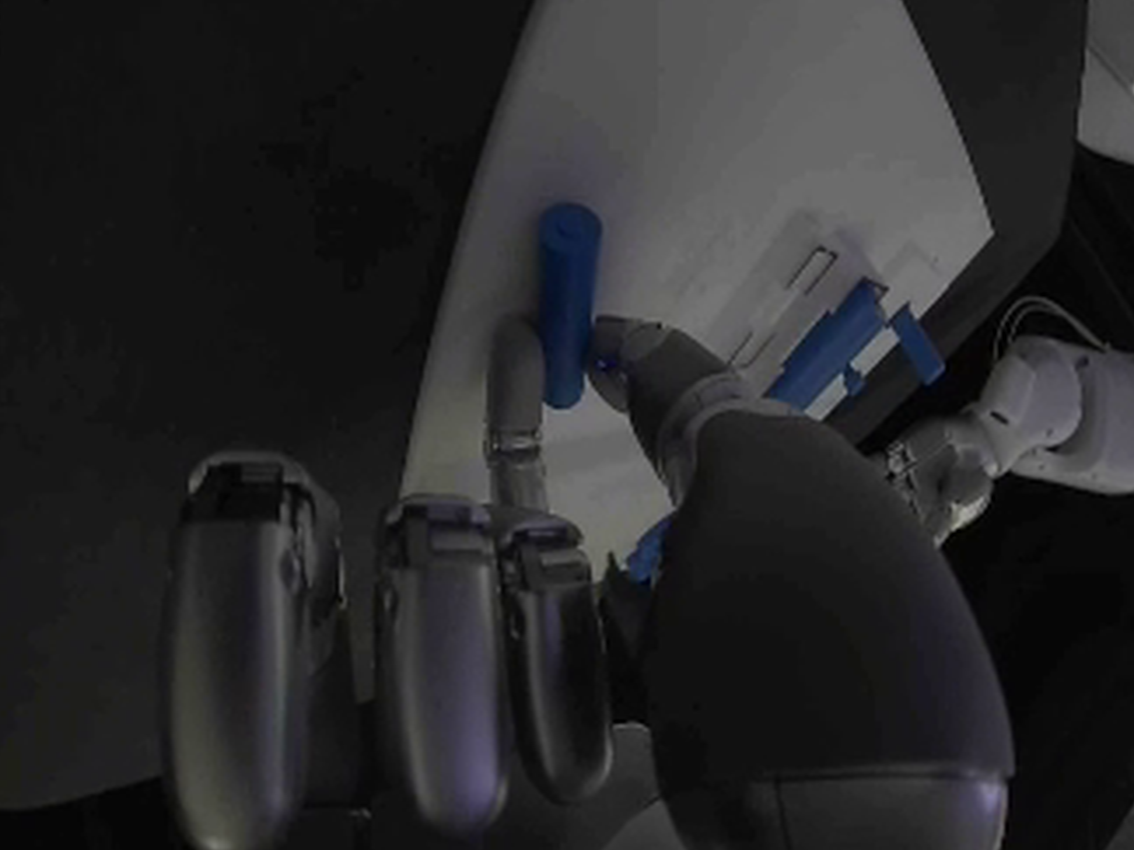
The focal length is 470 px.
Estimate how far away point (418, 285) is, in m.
0.10
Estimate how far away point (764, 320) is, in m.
0.17
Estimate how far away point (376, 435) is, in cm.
13.7
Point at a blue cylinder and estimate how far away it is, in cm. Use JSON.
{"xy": [568, 232], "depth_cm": 10.1}
